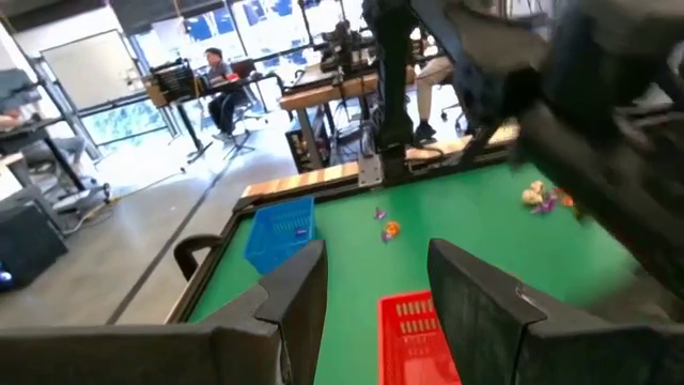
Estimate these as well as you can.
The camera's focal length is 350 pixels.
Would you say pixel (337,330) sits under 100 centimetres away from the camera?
yes
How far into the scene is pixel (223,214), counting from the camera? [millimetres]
Somewhere near 2779 millimetres.
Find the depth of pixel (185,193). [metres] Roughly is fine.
Around 3.47 metres.
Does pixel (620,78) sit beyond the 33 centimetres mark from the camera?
no
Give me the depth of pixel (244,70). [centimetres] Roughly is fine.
Looks like 374 centimetres.
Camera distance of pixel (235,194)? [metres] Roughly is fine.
3.10 metres or so.
